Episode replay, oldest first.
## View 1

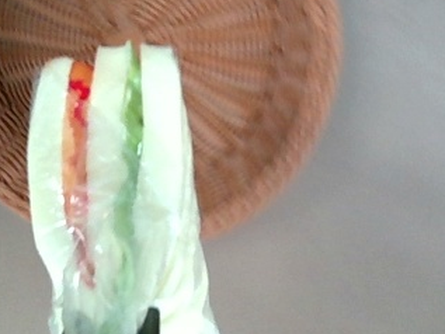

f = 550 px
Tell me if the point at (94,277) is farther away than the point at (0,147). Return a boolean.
False
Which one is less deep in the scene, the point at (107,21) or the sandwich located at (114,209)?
The sandwich located at (114,209).
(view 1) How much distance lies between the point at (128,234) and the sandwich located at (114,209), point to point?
0.9 centimetres.
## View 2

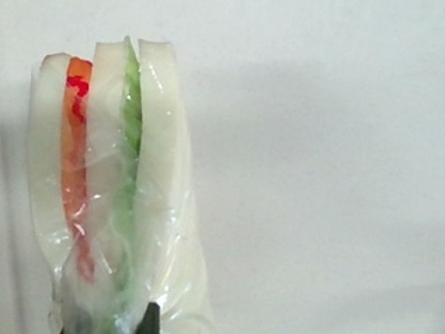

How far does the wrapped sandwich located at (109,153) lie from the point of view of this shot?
17.1 centimetres.
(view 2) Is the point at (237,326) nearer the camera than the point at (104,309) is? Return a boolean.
False
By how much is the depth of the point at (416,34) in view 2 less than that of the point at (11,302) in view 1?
23.1 centimetres.
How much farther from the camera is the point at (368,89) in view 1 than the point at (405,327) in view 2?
10.7 centimetres.
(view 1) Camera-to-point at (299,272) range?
47.7 centimetres.
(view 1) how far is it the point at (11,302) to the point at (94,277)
40.5 centimetres.
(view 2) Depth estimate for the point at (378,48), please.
27.7 centimetres.
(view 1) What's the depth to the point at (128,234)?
16.0 centimetres.
